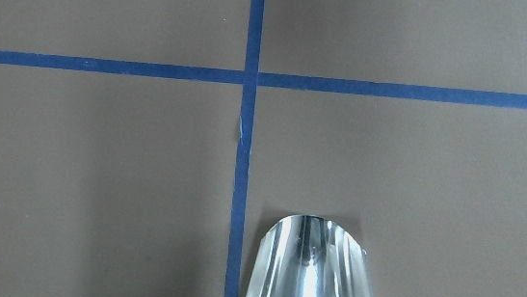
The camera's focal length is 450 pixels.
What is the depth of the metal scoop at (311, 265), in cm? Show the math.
Actual size ≈ 7.5 cm
Edge pixels: (254, 265), (365, 265)
Apparent size = 365 - 254 = 111 px
Depth = focal length * actual size / apparent size = 450 * 7.5 / 111 = 30.4 cm
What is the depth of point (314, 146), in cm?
32.0
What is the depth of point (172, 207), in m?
0.33
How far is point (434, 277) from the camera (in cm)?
31.2
